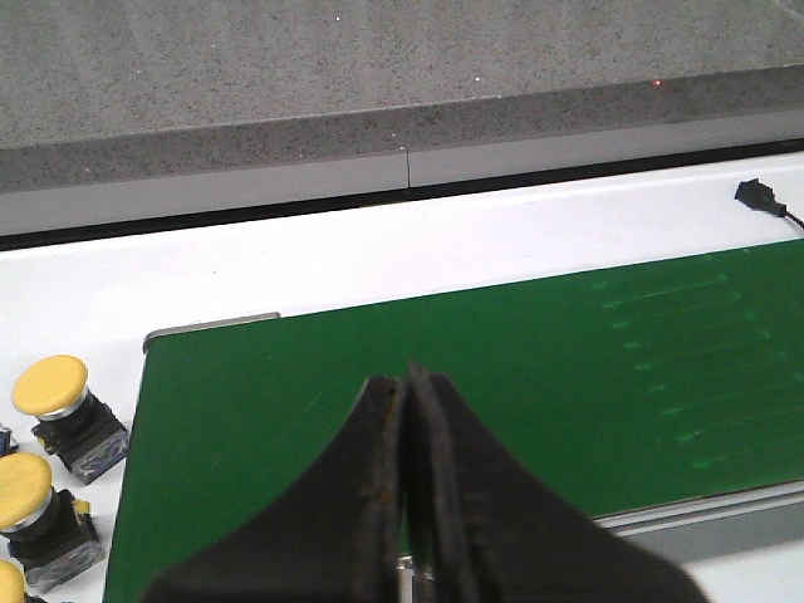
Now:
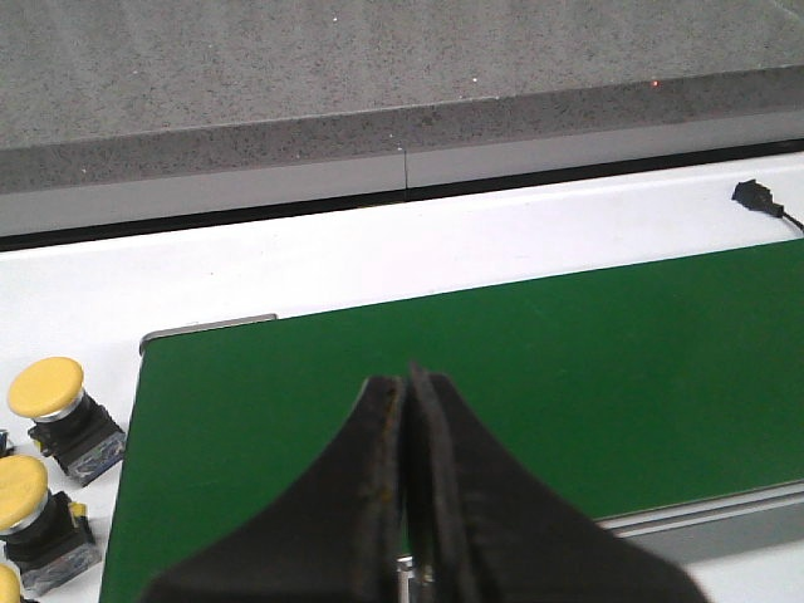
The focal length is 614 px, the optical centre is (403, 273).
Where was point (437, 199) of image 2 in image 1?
[439, 198]
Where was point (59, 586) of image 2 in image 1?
[63, 583]
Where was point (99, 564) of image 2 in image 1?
[103, 562]
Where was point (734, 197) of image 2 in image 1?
[736, 197]
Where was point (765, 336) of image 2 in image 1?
[767, 335]
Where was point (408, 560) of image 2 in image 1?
[409, 559]
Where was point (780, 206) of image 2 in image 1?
[783, 206]
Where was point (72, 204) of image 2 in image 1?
[75, 203]
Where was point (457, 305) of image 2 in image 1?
[460, 304]
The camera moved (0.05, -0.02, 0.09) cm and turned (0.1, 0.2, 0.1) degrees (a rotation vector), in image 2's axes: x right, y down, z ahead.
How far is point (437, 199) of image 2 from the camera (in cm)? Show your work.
Match in image 1: (439, 198)
Lens distortion: small
With the camera's turn undone = (439, 198) rotated by (-0.1, -0.2, -0.1) degrees = (437, 199)
Disparity in x = 437 - 437 = 0 px, too small to triangulate
Depth ≈ 56.4 cm
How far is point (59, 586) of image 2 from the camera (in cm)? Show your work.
Match in image 1: (63, 583)
Lens distortion: small
With the camera's turn undone = (63, 583) rotated by (-0.1, -0.2, -0.1) degrees = (60, 586)
Disparity in x = 60 - 59 = 1 px, too small to triangulate
Depth ≈ 32.6 cm
